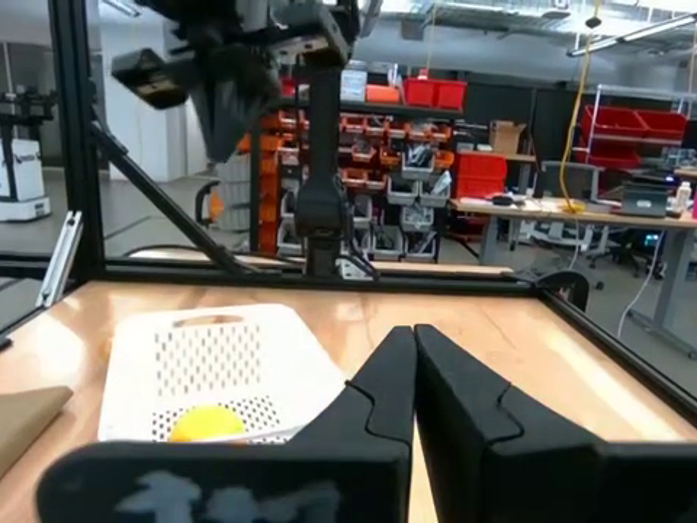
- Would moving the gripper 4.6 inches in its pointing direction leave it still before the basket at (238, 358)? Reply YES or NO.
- YES
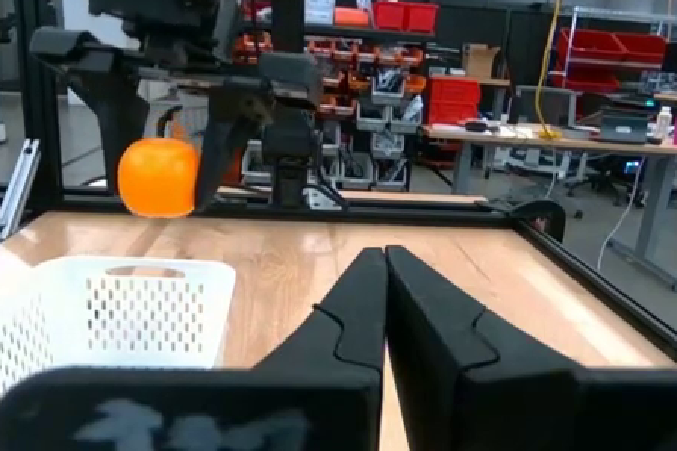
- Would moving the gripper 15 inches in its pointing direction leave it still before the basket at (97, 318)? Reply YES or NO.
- NO
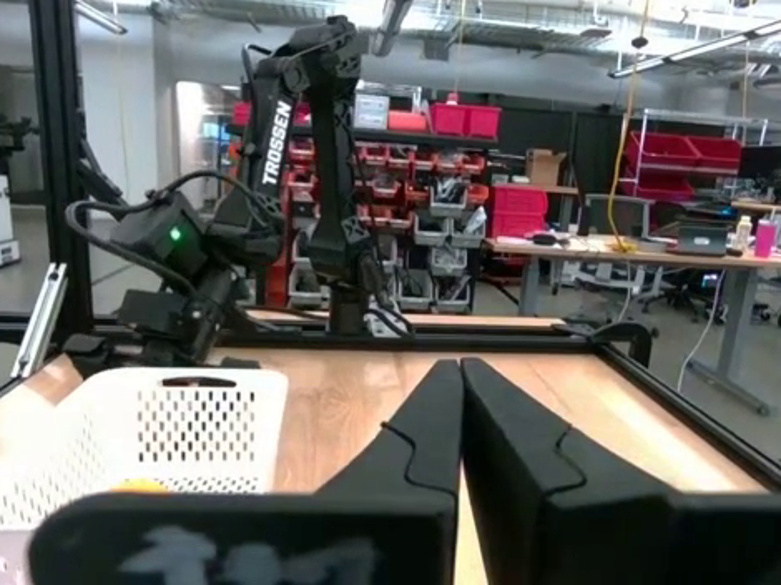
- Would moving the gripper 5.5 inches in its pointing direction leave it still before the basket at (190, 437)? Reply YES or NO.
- YES
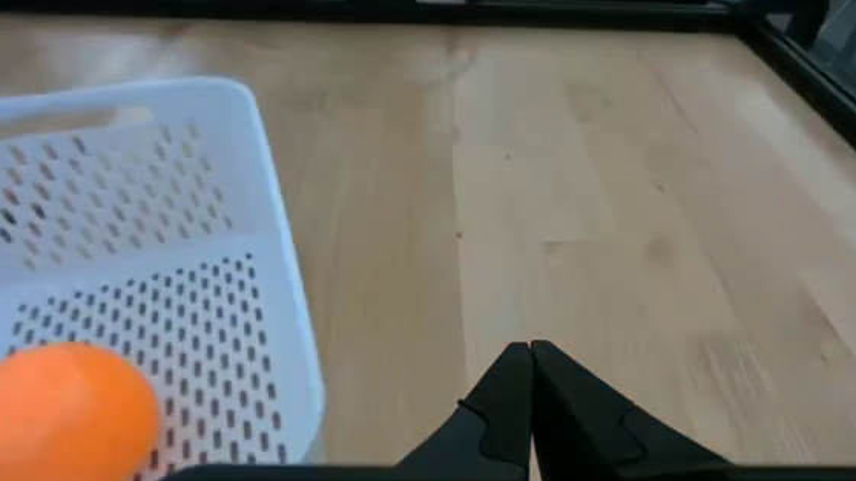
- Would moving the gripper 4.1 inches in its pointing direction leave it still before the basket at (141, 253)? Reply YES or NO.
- YES
